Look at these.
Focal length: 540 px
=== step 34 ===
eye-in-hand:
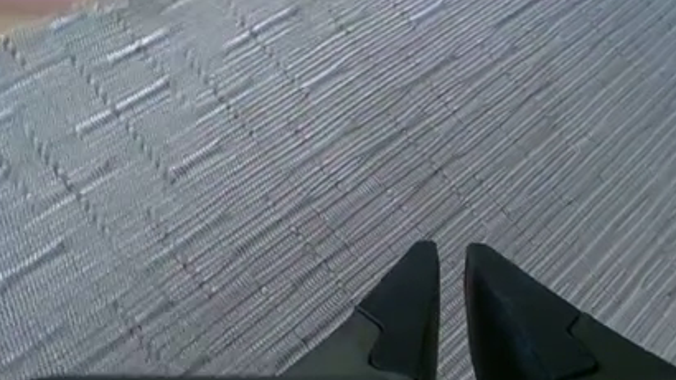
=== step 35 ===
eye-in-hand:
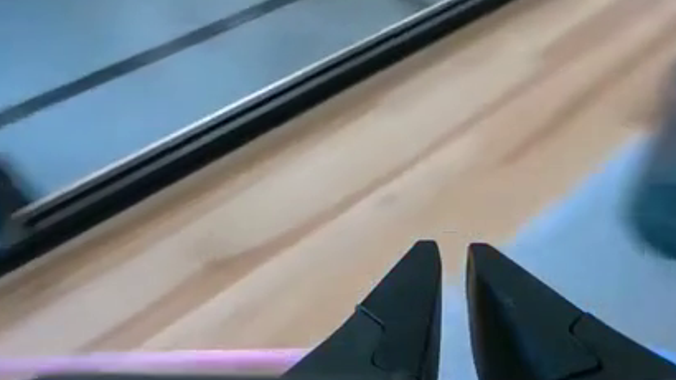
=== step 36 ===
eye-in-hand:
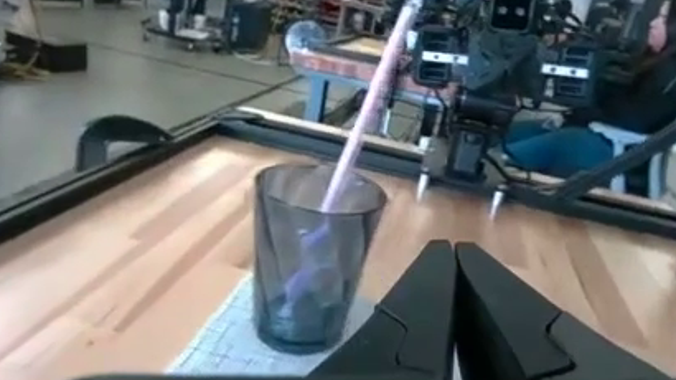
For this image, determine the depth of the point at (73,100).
405.5 cm
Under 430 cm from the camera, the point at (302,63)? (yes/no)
yes
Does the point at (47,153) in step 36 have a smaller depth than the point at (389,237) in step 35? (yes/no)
no
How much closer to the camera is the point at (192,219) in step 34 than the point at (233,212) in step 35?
20.5 cm
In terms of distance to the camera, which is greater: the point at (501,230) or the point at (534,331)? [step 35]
the point at (501,230)
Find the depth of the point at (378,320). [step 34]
7.1 cm
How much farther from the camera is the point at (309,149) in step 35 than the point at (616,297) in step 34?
22.7 cm
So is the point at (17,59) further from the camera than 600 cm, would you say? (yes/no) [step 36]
no
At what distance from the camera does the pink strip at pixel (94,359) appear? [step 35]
33.1 cm
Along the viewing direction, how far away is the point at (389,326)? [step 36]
7.0 cm
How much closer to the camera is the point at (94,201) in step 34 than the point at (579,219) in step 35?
18.4 cm
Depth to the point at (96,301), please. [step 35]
35.5 cm
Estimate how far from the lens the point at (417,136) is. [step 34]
20.7 cm
